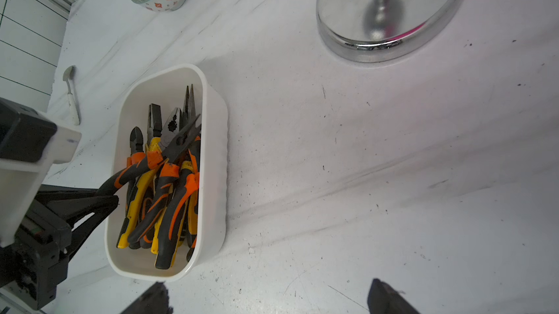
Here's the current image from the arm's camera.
end effector approach distance the box at (216, 177): 6.7 inches
the box at (216, 177) left/right of gripper: left
